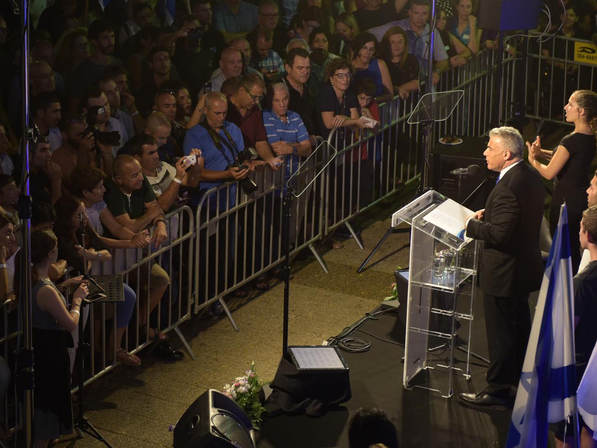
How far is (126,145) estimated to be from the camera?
853 centimetres

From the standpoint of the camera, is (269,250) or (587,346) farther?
(269,250)

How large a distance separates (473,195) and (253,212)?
1829 millimetres

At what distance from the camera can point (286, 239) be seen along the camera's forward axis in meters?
7.77

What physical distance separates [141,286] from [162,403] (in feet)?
2.96

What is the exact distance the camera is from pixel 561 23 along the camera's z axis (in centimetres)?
1384

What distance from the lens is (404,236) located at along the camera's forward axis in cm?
1094

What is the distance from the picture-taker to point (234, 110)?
9759mm

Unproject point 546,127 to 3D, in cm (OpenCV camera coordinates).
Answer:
(298, -117, 1376)

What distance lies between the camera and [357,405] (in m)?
7.51

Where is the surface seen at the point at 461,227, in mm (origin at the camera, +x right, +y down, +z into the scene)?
(1080, 23, 7554)

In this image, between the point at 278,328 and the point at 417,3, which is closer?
the point at 278,328

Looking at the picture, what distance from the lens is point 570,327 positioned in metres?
6.22

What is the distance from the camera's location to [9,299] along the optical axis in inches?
269

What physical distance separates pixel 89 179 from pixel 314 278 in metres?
2.83

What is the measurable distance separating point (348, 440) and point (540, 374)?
1.24 meters

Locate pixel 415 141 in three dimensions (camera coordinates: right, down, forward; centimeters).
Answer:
(123, -87, 1191)

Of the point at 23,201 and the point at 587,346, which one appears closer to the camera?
the point at 23,201

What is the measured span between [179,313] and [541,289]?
10.8 feet

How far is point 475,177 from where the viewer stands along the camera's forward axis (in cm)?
974

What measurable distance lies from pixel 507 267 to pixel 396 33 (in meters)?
4.74

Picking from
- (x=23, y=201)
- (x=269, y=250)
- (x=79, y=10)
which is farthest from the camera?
(x=79, y=10)

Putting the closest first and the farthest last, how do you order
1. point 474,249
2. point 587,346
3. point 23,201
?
point 23,201, point 587,346, point 474,249
